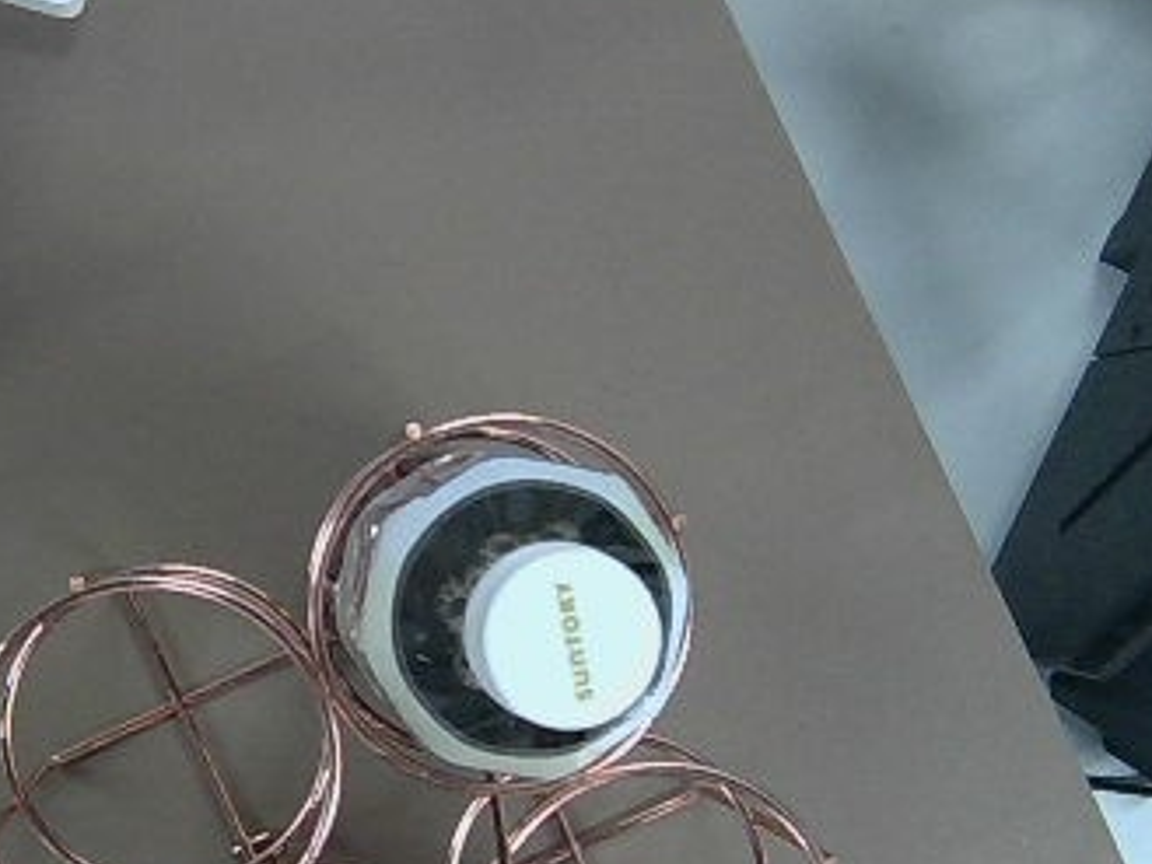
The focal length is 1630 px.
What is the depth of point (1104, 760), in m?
0.591
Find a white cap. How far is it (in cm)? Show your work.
Location: (565, 624)
Endpoints: (467, 636), (660, 636)
Apparent size = 660 - 467 = 193 px
Real size: about 3.7 cm
Distance from the camera = focal length * real size / apparent size = 1630 * 3.7 / 193 = 31.2 cm
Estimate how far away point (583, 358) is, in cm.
47.9
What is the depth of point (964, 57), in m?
0.581
